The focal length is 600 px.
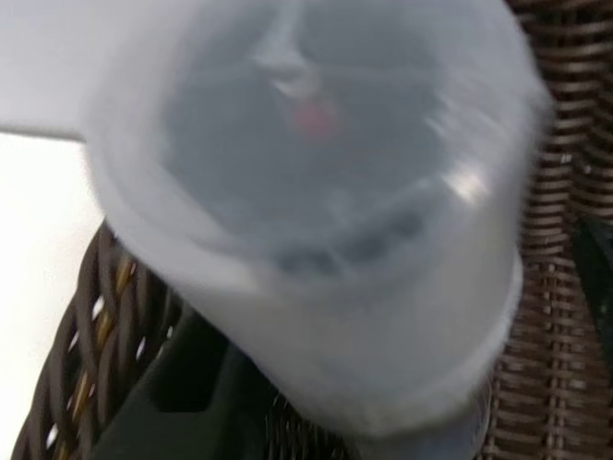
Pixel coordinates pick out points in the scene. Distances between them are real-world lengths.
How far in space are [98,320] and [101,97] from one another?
0.154 m

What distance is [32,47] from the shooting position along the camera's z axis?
0.766 ft

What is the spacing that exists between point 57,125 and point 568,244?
22.6 centimetres

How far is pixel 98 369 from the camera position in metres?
0.114

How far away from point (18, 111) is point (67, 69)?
56 millimetres

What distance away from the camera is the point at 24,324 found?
250 millimetres

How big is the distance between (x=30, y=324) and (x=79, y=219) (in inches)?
1.90

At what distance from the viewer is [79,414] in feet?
0.364

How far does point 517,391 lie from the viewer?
0.604 ft

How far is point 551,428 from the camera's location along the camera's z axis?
0.581ft

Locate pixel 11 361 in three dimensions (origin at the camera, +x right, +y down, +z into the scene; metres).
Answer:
(-0.113, 0.051, 0.243)

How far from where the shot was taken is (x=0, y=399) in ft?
0.775

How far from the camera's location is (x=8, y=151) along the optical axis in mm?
296

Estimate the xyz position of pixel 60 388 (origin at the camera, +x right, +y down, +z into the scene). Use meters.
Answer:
(-0.043, 0.028, 0.111)

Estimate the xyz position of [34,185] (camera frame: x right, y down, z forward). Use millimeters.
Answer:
(-120, -20, 283)

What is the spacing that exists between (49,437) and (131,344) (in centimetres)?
2.1

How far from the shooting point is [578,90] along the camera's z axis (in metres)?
0.142

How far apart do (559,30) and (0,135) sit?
0.264 m
